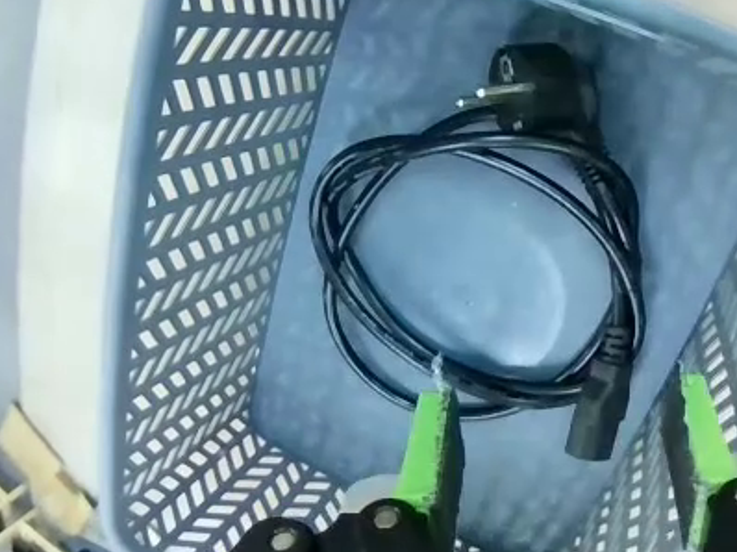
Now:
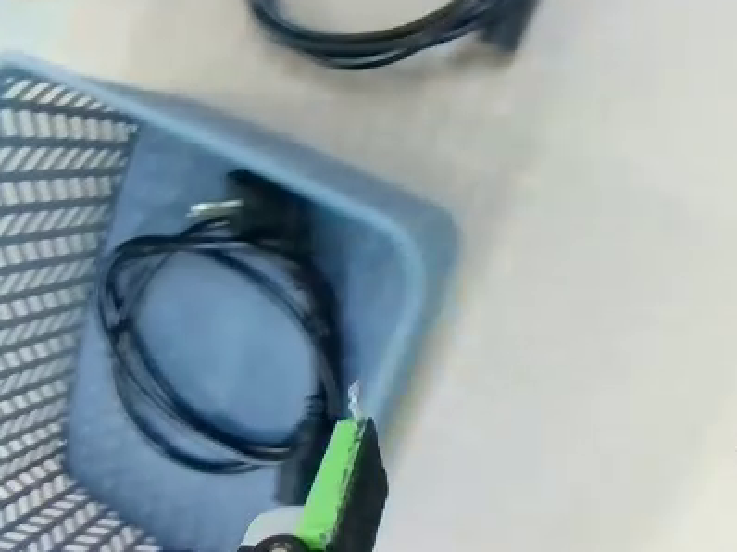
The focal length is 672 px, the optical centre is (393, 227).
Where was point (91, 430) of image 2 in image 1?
[289, 378]
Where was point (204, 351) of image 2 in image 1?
[451, 274]
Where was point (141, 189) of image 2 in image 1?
[354, 82]
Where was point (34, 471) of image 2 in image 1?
[219, 436]
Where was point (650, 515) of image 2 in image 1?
out of view
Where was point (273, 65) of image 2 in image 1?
out of view
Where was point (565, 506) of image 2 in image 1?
out of view
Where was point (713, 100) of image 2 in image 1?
out of view
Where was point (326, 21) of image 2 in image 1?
out of view
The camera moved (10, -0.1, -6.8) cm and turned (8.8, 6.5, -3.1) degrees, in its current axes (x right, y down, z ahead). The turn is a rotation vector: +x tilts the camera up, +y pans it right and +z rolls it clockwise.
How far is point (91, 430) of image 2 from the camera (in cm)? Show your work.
Same point in image 1: (289, 378)
Lens distortion: too large to triangulate
Estimated depth ≈ 41.5 cm
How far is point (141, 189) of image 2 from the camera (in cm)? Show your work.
Same point in image 1: (354, 82)
Lens distortion: too large to triangulate
Estimated depth ≈ 37.9 cm
